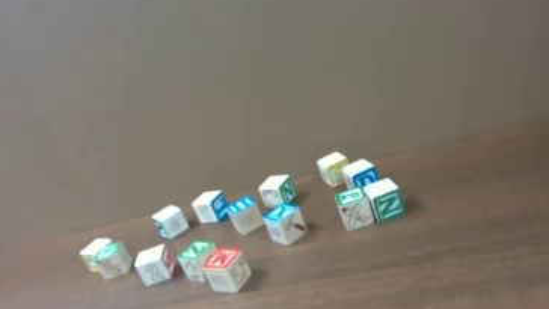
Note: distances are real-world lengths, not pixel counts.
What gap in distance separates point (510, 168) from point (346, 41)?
0.762 ft

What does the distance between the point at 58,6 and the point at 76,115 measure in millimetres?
140

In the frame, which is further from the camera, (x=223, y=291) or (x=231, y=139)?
(x=231, y=139)

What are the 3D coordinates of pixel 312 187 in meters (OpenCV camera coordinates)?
(0.049, 0.042, 0.609)

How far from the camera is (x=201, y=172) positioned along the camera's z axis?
68.4 centimetres

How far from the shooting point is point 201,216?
0.621 meters

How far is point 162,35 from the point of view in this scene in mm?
615

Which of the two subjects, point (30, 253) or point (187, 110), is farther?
point (30, 253)

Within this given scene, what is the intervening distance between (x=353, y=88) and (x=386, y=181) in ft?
0.512

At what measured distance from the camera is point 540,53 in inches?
21.20

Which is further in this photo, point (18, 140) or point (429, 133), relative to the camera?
point (18, 140)

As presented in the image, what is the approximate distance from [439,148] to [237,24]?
28.2 cm

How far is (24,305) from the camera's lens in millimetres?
597

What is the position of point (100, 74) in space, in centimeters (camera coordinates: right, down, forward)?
(-22.2, -10.2, 65.1)

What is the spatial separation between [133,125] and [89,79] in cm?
8.0

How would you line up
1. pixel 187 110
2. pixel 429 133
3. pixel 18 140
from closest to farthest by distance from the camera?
pixel 429 133 < pixel 187 110 < pixel 18 140

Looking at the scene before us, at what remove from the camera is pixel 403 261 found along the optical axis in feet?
1.342

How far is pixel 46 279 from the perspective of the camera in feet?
2.119

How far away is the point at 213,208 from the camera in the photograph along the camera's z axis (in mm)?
607

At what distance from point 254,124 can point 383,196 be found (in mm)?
229

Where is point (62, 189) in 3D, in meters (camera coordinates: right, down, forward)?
(-0.312, 0.052, 0.741)

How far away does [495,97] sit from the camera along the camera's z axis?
22.32 inches

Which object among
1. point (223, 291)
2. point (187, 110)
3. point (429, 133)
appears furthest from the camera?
point (187, 110)
